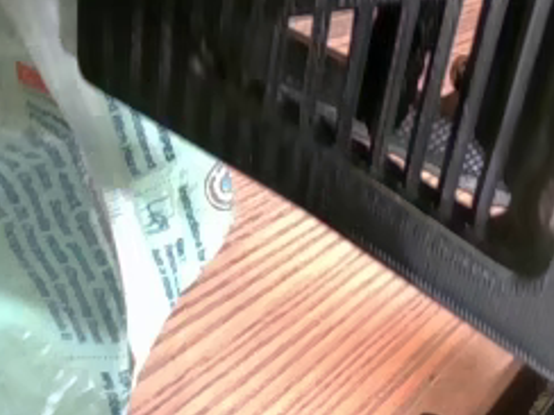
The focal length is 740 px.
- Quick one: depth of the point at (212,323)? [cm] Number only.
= 20.0
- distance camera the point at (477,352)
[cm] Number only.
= 38.0
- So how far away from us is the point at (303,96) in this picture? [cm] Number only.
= 9.1
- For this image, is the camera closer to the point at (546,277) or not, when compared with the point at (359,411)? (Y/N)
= Y
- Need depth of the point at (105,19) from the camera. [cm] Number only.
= 9.3
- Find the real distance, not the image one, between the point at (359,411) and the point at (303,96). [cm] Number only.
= 22.0
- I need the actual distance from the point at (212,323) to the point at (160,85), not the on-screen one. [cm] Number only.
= 11.5
